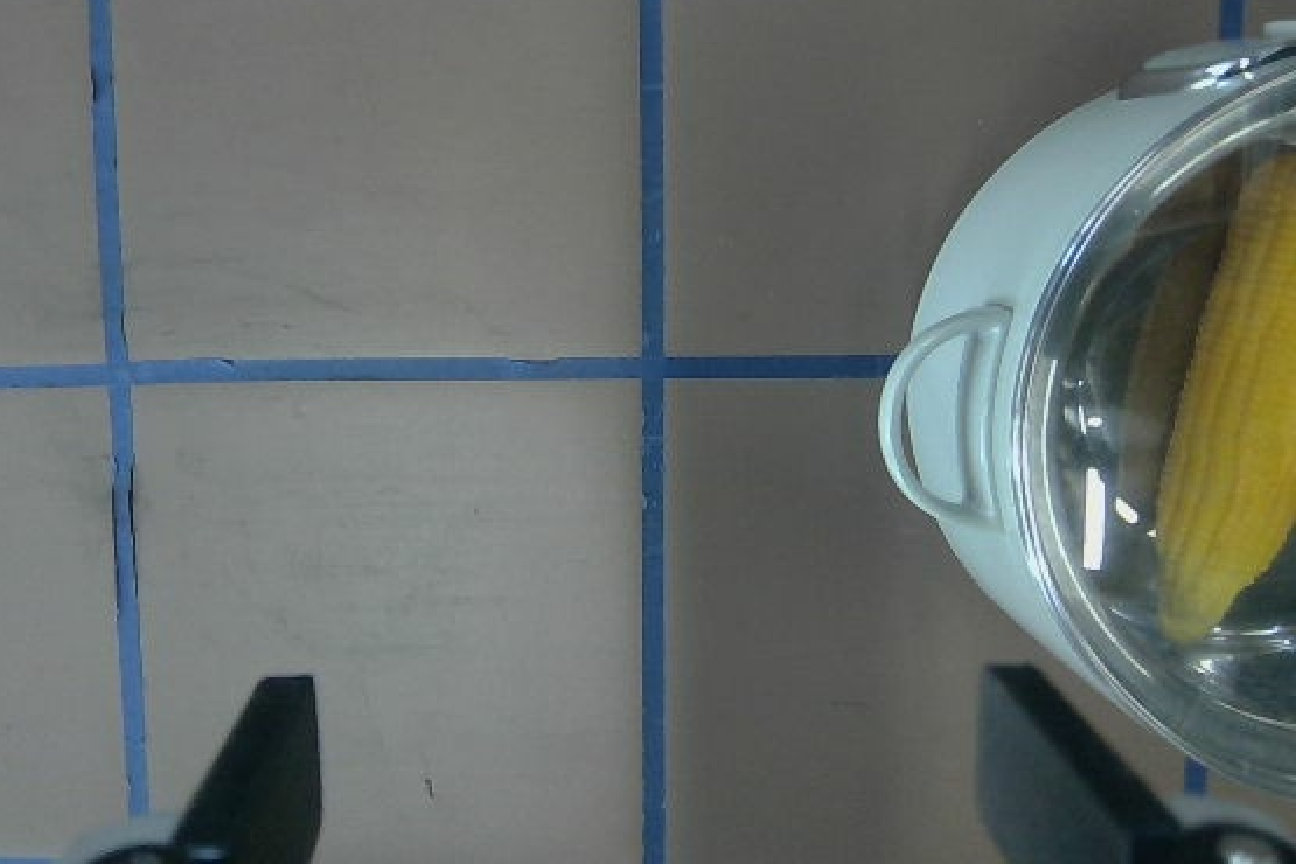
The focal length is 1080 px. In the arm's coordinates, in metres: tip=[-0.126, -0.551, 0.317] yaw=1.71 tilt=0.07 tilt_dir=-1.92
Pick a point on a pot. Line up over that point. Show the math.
Pot: pixel (1033, 386)
Spot straight below the gripper: (628, 385)
Error right in the image ≈ 0.124 m
Error up in the image ≈ 0.019 m
Image right, in the arm's axes = (cos(yaw), sin(yaw)) = (cos(1.71), sin(1.71)) = (-0.139, 0.990)
Image up, in the arm's axes = (-sin(yaw), cos(yaw)) = (-0.990, -0.139)
Move = error right × image right + error up × image up = 0.124 × (-0.139, 0.990) + 0.019 × (-0.990, -0.139) = (-0.036, 0.120) m
New position = tip + move = (-0.126, -0.551) + (-0.036, 0.120) = (-0.162, -0.431) m
Length of the move = √((-0.036)² + 0.120²) = 0.125 m
Lined up already (within 0.02 m)? 0.125 ≥ 0.02, so no
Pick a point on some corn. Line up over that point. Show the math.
Corn: pixel (1227, 500)
Spot straight below the gripper: (628, 385)
Error right in the image ≈ 0.211 m
Error up in the image ≈ -0.030 m
Image right, in the arm's axes = (cos(yaw), sin(yaw)) = (cos(1.71), sin(1.71)) = (-0.139, 0.990)
Image up, in the arm's axes = (-sin(yaw), cos(yaw)) = (-0.990, -0.139)
Move = error right × image right + error up × image up = 0.211 × (-0.139, 0.990) + (-0.030) × (-0.990, -0.139) = (0.000, 0.213) m
New position = tip + move = (-0.126, -0.551) + (0.000, 0.213) = (-0.126, -0.338) m
Length of the move = √(0.000² + 0.213²) = 0.213 m
Lined up already (within 0.02 m)? 0.213 ≥ 0.02, so no
